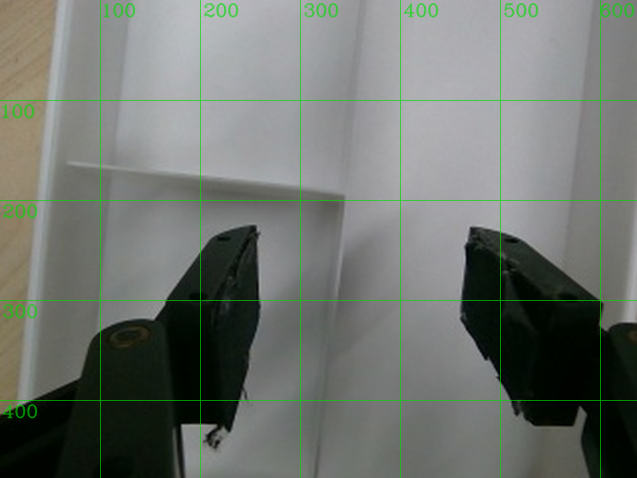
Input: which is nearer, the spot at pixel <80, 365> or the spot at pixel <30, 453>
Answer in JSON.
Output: {"value": "spot at pixel <30, 453>"}
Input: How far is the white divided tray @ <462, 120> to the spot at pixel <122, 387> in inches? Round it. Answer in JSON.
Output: {"value_in": 5}
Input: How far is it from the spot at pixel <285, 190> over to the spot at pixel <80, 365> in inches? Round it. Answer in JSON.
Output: {"value_in": 3}
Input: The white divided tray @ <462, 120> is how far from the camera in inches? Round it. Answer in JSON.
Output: {"value_in": 6}
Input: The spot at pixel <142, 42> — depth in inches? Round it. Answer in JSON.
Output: {"value_in": 6}
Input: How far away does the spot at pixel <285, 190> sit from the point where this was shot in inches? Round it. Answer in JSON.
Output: {"value_in": 6}
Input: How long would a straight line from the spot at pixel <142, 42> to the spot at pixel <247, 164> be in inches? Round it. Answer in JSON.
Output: {"value_in": 2}
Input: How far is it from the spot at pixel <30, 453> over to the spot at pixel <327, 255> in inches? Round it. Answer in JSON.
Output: {"value_in": 4}
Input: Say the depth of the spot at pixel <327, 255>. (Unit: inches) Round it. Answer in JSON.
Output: {"value_in": 6}
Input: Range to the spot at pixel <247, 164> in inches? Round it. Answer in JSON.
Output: {"value_in": 6}
